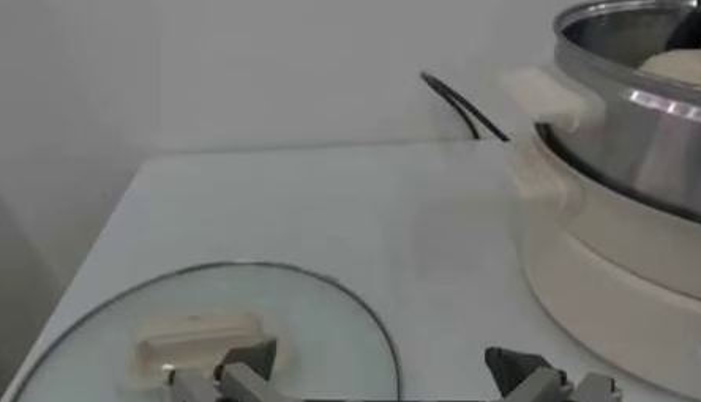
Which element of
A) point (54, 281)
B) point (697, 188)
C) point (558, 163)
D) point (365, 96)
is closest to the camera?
point (697, 188)

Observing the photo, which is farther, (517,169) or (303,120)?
(303,120)

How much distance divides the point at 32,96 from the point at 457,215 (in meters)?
0.53

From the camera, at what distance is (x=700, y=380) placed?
13.72 inches

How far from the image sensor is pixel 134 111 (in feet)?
2.19

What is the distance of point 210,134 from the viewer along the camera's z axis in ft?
2.27

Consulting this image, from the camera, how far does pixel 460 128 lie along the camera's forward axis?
723 millimetres

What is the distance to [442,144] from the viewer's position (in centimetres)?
72.6

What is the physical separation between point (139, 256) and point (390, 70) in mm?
374

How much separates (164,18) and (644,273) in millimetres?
559

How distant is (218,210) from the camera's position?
1.937 feet

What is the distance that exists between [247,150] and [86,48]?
0.22 metres

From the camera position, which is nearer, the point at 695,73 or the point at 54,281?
the point at 695,73

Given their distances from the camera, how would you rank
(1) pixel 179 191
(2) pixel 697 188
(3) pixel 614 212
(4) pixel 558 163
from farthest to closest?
(1) pixel 179 191 → (4) pixel 558 163 → (3) pixel 614 212 → (2) pixel 697 188

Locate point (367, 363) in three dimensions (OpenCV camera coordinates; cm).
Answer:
(1.3, 12.7, 39.8)

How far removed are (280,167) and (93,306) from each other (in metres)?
0.29

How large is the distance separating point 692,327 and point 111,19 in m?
0.64

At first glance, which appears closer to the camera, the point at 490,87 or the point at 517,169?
the point at 517,169

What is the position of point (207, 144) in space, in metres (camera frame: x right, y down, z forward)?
(-0.190, -0.075, 0.699)

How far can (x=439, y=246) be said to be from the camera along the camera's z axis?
20.93 inches

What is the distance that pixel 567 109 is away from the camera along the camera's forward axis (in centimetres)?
33.2

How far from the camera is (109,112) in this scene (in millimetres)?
664

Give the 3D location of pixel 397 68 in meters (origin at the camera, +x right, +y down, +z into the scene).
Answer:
(0.059, -0.167, 0.669)
